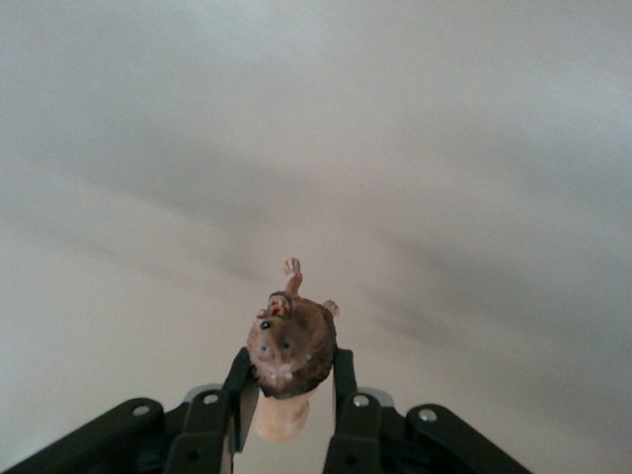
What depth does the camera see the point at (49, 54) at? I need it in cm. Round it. 29 cm
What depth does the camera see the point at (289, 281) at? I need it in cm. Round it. 18 cm
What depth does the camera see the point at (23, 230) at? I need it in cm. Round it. 37 cm
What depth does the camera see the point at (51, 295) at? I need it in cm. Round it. 40 cm
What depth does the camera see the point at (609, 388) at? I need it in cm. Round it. 30 cm
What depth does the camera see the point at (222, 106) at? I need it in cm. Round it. 28 cm
